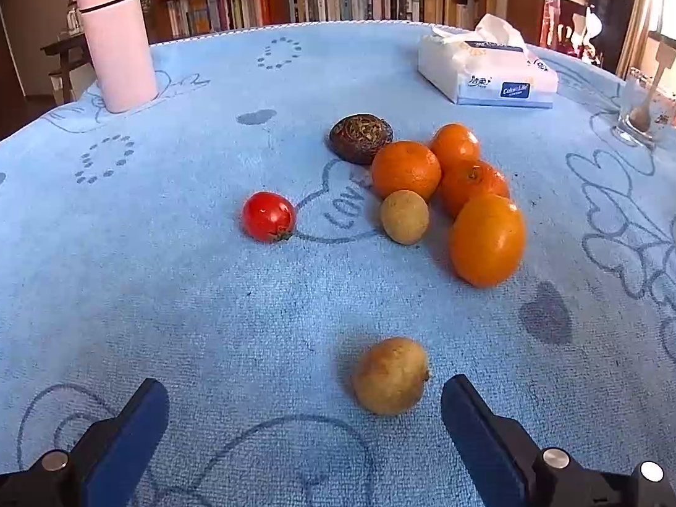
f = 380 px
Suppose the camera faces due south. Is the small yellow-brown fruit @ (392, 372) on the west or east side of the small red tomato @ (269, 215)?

west

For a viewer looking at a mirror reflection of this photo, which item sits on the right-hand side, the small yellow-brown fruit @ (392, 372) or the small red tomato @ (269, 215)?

the small red tomato

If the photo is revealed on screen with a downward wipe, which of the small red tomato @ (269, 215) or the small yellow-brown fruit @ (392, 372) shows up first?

the small red tomato

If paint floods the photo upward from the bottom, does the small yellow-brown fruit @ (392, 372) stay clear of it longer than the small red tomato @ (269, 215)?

no

